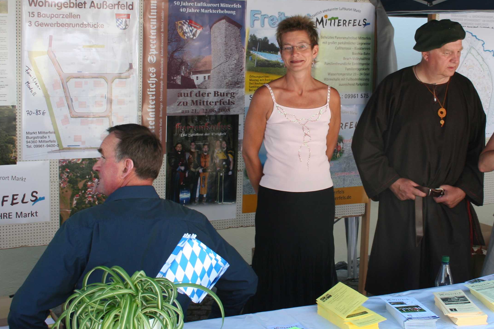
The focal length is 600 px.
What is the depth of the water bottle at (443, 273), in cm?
228.3
